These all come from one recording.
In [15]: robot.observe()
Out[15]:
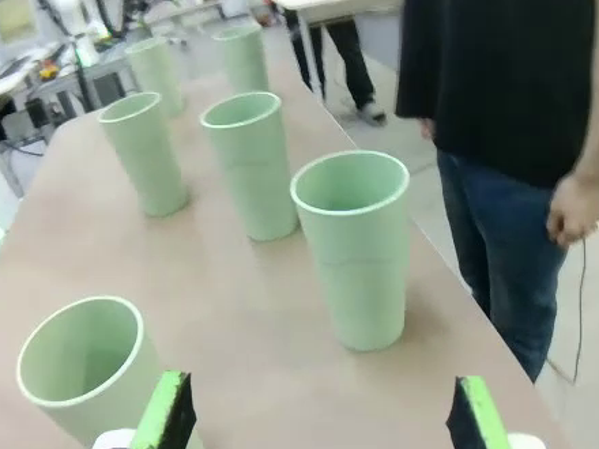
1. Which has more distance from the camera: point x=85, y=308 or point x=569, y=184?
point x=569, y=184
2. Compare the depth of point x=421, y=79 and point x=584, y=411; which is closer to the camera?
point x=421, y=79
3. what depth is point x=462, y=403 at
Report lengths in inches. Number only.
4.7
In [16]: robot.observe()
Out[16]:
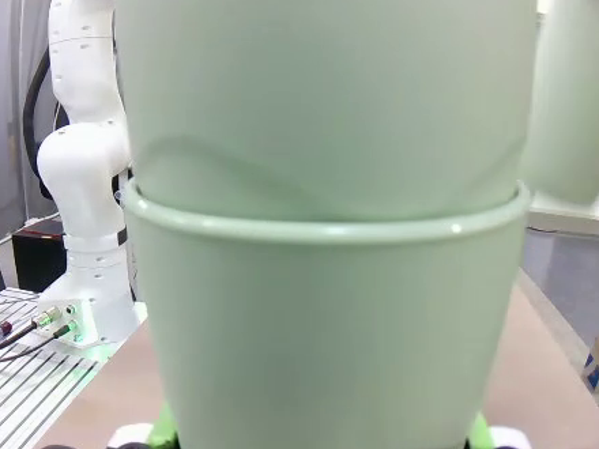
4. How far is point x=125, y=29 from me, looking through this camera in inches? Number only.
2.7
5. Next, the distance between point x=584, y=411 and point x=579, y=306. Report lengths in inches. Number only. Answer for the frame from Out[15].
17.1
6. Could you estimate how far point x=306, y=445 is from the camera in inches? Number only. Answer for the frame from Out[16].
3.0
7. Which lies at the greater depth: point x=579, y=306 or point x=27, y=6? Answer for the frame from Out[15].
point x=27, y=6
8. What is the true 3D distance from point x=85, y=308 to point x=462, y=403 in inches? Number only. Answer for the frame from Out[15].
10.5
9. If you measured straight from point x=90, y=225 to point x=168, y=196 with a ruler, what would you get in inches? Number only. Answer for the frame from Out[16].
31.0
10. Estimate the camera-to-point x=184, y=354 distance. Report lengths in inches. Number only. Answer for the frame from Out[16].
3.1
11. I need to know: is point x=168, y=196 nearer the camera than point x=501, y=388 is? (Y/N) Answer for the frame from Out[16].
Y
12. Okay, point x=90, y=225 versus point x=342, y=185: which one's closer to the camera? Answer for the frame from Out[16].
point x=342, y=185
